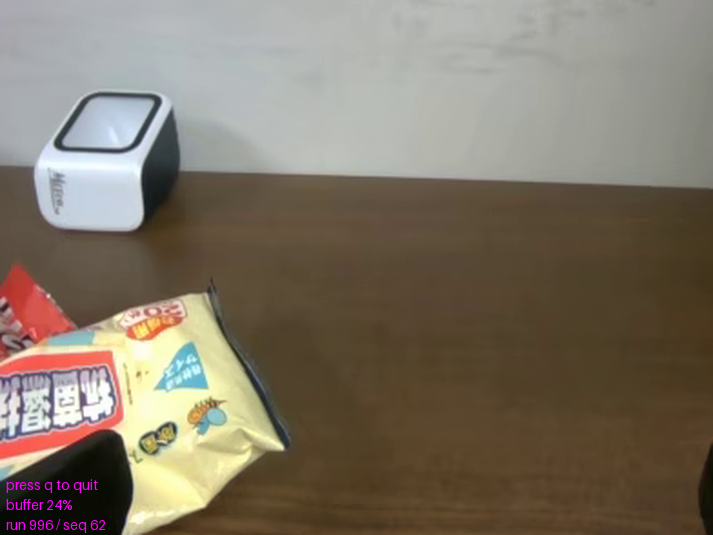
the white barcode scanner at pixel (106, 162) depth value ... 50.0 centimetres
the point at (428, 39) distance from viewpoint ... 55.0 centimetres
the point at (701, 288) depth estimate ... 43.9 centimetres
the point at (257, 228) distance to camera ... 52.6 centimetres
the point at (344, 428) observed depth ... 32.7 centimetres
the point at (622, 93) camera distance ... 56.0 centimetres
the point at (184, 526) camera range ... 27.8 centimetres
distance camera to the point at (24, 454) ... 26.1 centimetres
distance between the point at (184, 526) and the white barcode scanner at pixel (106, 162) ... 32.6 centimetres
